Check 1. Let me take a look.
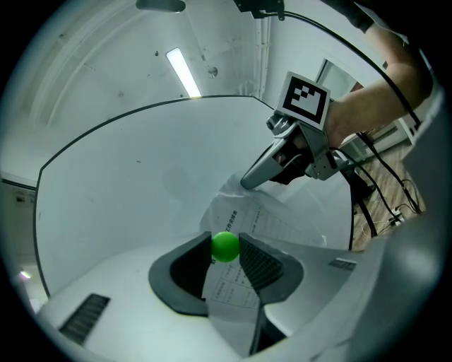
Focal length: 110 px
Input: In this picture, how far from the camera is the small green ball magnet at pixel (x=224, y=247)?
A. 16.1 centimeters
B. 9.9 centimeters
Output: B
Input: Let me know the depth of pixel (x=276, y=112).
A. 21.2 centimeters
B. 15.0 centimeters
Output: B
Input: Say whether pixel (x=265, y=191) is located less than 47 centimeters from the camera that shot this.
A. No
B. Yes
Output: B
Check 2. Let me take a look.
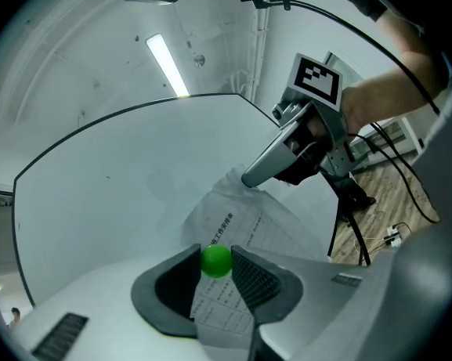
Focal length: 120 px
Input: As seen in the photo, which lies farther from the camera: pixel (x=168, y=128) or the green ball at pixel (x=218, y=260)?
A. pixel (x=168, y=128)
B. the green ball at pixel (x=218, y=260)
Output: A
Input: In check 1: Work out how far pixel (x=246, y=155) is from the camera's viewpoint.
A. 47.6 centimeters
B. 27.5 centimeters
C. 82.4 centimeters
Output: B
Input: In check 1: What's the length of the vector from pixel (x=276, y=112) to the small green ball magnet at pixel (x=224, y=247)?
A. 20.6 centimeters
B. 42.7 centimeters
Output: A
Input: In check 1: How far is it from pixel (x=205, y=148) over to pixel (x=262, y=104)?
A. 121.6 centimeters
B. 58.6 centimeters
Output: B
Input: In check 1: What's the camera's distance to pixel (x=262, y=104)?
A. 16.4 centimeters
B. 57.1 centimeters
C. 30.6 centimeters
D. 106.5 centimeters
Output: B
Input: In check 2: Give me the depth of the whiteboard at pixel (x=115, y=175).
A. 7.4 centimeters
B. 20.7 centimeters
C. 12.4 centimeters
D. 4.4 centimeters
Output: B
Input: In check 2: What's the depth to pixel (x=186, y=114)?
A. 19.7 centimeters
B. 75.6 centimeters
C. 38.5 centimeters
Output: C
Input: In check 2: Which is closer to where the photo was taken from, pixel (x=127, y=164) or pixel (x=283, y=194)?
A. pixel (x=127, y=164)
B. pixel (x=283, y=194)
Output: A
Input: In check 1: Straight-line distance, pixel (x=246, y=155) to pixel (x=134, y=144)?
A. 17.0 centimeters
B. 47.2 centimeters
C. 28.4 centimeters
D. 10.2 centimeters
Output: C
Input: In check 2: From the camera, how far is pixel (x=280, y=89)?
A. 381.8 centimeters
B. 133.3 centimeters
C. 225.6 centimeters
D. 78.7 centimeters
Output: C
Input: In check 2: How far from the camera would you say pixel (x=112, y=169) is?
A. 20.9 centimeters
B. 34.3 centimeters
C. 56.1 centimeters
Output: A
